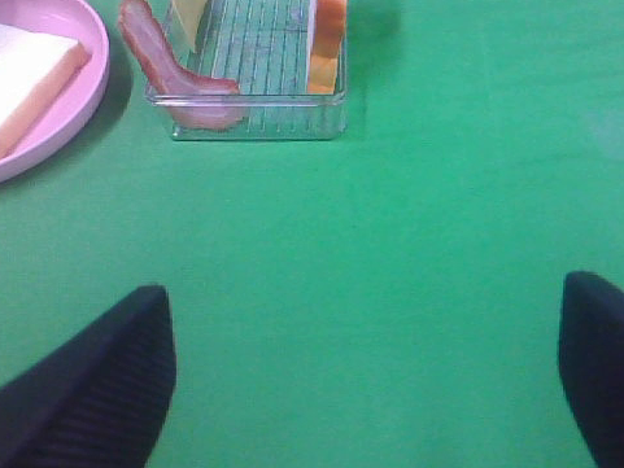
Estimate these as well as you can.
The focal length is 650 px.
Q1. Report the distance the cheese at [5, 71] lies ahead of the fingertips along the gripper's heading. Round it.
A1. 14 inches.

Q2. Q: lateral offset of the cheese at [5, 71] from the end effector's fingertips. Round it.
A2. Left 10 inches.

